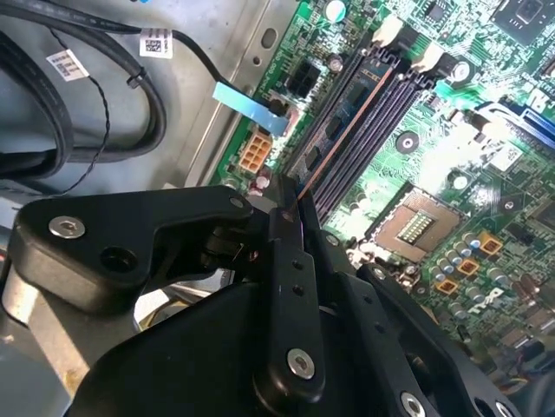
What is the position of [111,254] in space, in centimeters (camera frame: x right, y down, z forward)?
(-3.4, 1.0, 7.1)

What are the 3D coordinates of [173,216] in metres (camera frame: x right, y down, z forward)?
(-0.027, 0.002, 0.089)

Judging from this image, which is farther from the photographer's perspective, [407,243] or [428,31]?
[407,243]

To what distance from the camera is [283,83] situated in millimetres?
161

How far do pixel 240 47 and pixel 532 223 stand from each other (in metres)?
0.193

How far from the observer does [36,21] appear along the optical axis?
135mm

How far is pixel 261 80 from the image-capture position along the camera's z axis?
6.40 inches

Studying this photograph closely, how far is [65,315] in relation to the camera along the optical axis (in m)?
0.064

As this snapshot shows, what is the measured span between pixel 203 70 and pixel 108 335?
0.467ft

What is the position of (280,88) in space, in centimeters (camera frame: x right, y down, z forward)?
(0.2, -5.6, 16.1)

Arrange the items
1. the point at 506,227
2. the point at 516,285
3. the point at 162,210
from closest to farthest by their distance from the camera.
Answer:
the point at 162,210 < the point at 506,227 < the point at 516,285

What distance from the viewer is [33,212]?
6.8 centimetres

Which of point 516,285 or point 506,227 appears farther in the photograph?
point 516,285

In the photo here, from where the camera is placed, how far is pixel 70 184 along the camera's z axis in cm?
20.2

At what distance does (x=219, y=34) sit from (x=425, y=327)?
6.01 inches

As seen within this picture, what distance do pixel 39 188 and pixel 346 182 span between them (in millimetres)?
177

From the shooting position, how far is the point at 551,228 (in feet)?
0.663

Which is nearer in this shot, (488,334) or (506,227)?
(506,227)

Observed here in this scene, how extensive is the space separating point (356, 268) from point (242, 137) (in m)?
0.103

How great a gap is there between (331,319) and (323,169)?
0.104 meters

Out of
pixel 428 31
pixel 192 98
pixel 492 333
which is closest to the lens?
pixel 428 31

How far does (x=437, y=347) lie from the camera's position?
0.293 ft

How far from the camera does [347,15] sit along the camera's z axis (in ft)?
0.483
